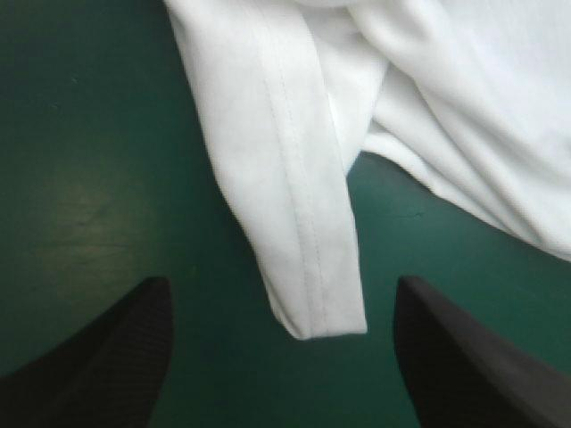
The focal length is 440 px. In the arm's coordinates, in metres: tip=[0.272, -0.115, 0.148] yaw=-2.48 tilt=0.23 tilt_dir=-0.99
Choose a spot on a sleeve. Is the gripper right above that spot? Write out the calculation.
Sleeve: at (307, 259)
Going straight down, the gripper lands at: (283, 259)
Gap right in the image ≈ 0.009 m
Gap up in the image ≈ -0.001 m
Image right, in the arm's axes = (cos(yaw), sin(yaw)) = (cos(-2.48), sin(-2.48)) = (-0.789, -0.614)
Image up, in the arm's axes = (-sin(yaw), cos(yaw)) = (0.614, -0.789)
Move = gap right * image right + gap up * image up = 0.009 * (-0.789, -0.614) + (-0.001) * (0.614, -0.789) = (-0.008, -0.005) m
Target = tip + move = (0.272, -0.115) + (-0.008, -0.005) = (0.264, -0.120) m
Distance to move = sqrt((-0.008)^2 + (-0.005)^2) = 0.009 m
Lined up (within 0.02 m)? 0.009 < 0.02, so yes
